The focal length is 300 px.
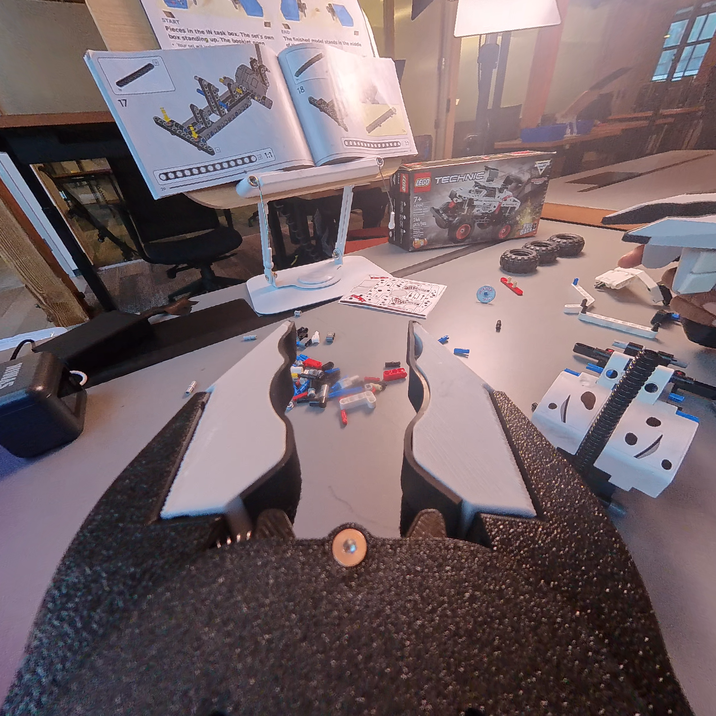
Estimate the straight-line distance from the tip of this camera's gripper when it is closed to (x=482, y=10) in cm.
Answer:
74.0

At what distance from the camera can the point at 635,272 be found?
374 mm

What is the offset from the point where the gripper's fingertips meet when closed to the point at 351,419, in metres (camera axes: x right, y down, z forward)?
(-0.006, 0.068, 0.108)

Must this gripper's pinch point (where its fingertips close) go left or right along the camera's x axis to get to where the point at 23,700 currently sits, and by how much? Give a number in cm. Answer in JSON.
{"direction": "left", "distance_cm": 4.4}

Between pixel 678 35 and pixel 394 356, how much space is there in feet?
18.901

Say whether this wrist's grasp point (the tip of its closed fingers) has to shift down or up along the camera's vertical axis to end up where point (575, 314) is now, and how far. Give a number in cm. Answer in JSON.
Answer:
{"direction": "up", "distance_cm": 3.9}

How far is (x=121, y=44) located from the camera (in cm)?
28.6

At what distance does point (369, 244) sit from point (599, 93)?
3.052m

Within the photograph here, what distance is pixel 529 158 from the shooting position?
0.529 m

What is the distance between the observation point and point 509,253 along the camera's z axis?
0.483 meters

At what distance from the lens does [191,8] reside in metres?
0.311

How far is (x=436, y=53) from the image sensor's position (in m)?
3.735

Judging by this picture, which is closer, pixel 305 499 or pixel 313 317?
pixel 305 499

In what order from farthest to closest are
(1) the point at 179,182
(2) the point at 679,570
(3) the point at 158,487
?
(1) the point at 179,182 → (2) the point at 679,570 → (3) the point at 158,487

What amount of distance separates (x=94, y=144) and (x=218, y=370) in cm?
151.3

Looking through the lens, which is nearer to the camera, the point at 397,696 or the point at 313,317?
the point at 397,696

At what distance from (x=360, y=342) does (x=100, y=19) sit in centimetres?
38.8

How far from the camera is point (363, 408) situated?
0.888ft

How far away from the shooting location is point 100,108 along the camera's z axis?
2.561 m

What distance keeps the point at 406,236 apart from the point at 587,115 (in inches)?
152.99

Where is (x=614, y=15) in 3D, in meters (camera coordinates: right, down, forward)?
(2.877, -3.840, 3.371)

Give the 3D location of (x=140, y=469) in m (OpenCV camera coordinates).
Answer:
(-0.050, 0.026, 0.069)

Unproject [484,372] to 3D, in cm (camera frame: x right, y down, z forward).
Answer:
(12.5, 1.5, 29.6)

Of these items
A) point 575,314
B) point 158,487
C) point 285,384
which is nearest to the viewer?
point 158,487

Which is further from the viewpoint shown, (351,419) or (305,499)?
(351,419)

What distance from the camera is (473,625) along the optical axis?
0.143 ft

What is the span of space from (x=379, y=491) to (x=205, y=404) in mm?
154
